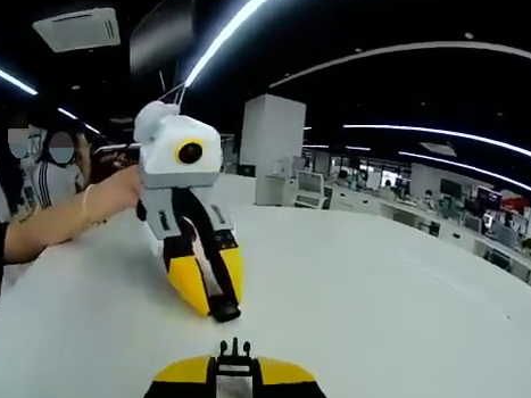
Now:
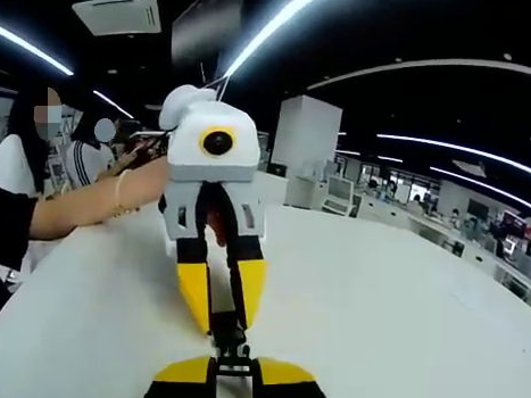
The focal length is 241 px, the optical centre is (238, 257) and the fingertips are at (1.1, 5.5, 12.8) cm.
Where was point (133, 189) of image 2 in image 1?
[102, 202]
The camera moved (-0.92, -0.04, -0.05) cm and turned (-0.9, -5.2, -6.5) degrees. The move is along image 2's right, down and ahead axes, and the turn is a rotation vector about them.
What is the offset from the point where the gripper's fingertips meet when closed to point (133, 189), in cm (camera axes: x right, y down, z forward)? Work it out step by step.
Same point in image 1: (102, 202)
Lens distortion: too large to triangulate
Depth ≈ 28.8 cm
Right of the camera ≈ -13.8 cm
Down from the camera ≈ -9.0 cm
Offset = (right, down, depth) - fingertips = (-13.8, -9.0, 28.8) - (1.1, 5.5, 12.8) = (-14.9, -14.5, 16.0) cm
Is that point where the fingertips would close? no
